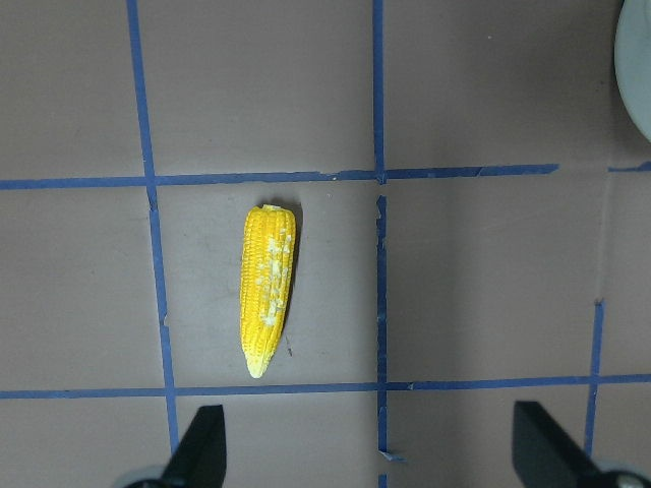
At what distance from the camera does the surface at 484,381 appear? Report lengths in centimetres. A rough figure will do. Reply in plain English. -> From the viewpoint of this photo, the surface at 484,381 is 54 cm away.
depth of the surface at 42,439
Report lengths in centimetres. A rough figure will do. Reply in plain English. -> From the lens, the surface at 42,439 is about 55 cm away.
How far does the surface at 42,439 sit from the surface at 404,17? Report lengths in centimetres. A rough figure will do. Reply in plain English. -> A string stretched from the surface at 404,17 to the surface at 42,439 would measure 61 cm.
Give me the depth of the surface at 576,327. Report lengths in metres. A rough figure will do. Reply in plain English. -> The z-distance from the camera to the surface at 576,327 is 0.52 m.
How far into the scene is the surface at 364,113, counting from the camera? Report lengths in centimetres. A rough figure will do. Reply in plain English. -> Seen from the camera, the surface at 364,113 lies at a depth of 48 cm.
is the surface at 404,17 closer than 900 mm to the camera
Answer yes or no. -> Yes
